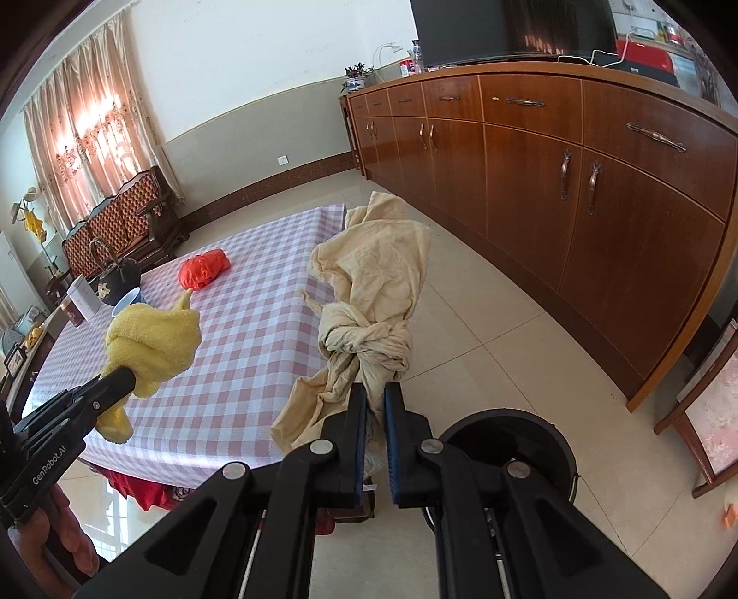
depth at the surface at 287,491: 2.3 in
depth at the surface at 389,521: 19.7 in
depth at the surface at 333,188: 86.0 in
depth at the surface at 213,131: 73.4 in
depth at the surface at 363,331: 4.5 in
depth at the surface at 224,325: 13.7 in
